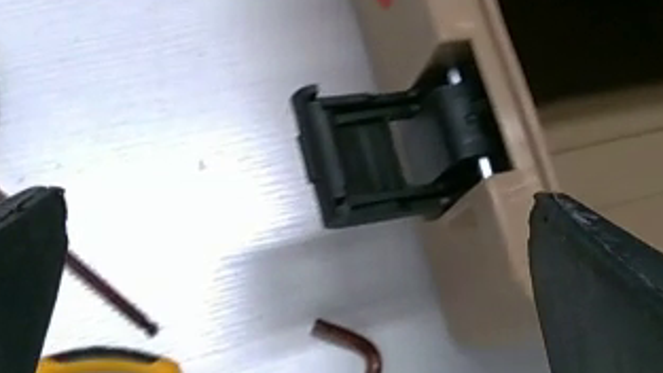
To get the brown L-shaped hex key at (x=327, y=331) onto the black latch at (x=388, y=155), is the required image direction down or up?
Up
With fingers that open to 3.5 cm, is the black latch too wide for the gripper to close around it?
Yes
